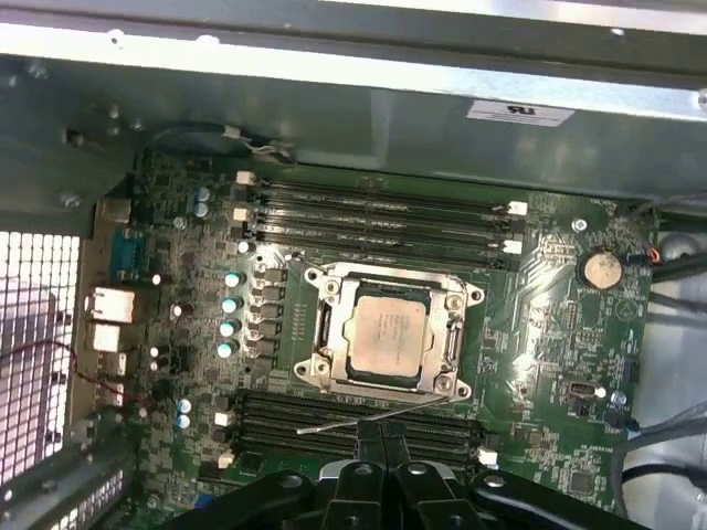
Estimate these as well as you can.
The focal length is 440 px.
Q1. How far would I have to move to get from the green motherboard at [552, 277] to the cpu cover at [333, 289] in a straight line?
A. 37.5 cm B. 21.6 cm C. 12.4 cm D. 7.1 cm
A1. C.

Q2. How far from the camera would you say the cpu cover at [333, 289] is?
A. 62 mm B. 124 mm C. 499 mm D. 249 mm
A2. D.

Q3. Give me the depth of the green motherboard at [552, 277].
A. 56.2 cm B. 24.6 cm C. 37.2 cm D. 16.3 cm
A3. B.

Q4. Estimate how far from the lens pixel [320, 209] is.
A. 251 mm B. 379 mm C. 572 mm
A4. A.

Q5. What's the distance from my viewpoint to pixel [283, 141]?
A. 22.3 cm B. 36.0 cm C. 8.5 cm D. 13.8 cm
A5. A.

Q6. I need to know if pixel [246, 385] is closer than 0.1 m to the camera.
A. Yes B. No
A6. B.

